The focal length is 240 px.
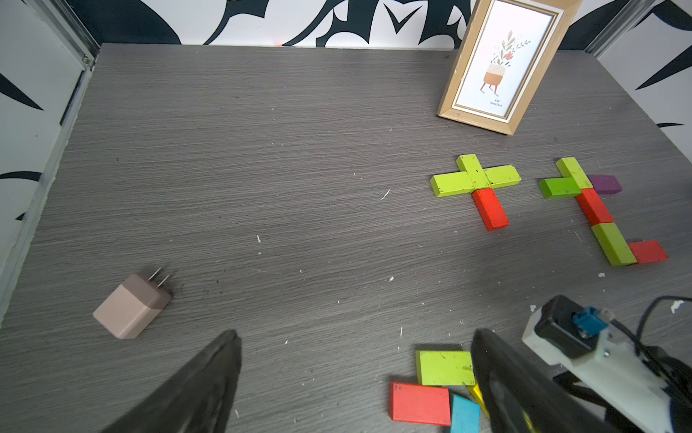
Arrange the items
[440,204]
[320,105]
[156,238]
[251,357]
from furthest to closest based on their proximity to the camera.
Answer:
[320,105] → [440,204] → [156,238] → [251,357]

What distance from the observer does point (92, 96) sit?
0.381 metres

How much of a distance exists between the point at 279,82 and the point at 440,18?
367mm

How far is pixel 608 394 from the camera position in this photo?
17.7 centimetres

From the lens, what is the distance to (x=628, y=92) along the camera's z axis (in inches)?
23.52

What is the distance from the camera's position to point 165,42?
1.490ft

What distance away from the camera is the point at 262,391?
0.804 ft

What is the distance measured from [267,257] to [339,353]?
0.444ft

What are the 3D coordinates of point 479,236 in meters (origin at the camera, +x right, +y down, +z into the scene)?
(0.185, 0.038, 0.351)

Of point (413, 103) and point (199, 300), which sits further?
point (413, 103)

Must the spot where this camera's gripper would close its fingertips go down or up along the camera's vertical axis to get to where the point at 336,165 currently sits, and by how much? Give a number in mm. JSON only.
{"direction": "up", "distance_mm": 114}

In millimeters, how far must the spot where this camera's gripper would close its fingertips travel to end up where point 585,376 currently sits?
207

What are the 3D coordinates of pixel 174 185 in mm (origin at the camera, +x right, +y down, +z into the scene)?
(-242, -30, 330)

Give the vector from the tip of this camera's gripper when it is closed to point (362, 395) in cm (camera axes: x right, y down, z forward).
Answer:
(1.1, 13.3, 15.9)

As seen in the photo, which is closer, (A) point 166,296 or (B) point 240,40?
(A) point 166,296

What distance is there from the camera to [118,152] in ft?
1.124

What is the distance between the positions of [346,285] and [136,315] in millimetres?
215

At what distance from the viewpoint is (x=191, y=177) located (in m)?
0.338

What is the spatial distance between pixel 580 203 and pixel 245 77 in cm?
61.2

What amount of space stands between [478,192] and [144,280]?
1.428 ft

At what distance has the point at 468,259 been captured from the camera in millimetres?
334

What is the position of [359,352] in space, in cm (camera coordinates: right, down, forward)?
(0.8, 15.1, 27.1)

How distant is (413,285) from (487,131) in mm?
315

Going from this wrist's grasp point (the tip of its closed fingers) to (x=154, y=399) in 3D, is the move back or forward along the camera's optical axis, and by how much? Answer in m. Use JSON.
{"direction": "back", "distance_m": 0.034}

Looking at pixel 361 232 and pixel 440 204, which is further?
pixel 440 204

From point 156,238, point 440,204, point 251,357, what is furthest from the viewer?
point 440,204

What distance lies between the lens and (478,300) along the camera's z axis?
31.2cm
